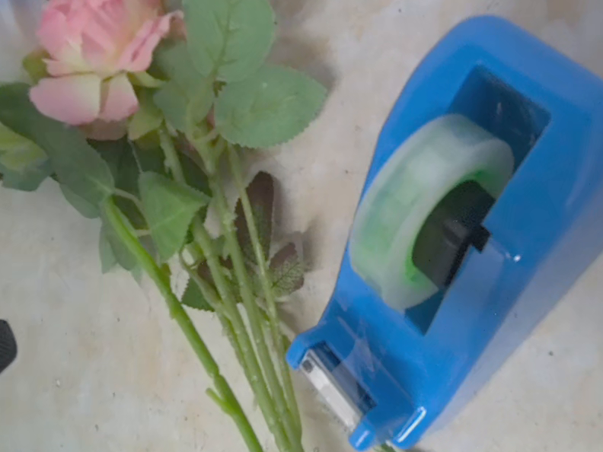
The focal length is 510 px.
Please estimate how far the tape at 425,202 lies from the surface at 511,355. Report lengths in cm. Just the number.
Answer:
7.2
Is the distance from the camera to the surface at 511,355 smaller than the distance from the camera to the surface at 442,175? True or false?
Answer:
false
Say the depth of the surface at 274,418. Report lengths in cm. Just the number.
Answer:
20.4
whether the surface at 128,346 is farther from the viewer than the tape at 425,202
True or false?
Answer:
true
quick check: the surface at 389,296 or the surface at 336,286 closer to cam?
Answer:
surface at 389,296
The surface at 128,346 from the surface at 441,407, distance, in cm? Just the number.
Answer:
20.3
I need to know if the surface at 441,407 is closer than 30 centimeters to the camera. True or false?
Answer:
true
